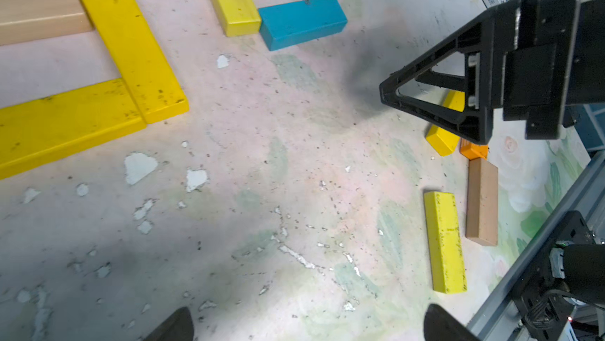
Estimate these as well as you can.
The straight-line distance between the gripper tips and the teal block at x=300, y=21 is 21 cm.
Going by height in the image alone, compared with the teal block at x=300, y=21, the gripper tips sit lower.
